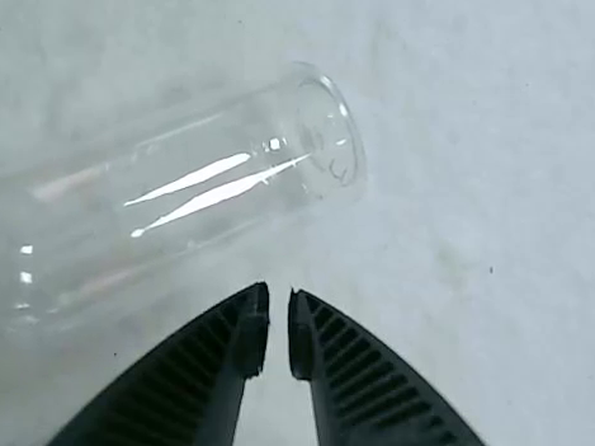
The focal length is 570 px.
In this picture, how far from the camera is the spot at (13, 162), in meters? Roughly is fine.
0.17
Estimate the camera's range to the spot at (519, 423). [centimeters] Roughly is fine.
18
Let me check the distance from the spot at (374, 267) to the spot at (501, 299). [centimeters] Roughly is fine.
5
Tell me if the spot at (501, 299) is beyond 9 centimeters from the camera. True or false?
True
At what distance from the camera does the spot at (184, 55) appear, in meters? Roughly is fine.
0.19
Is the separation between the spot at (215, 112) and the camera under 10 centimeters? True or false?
False
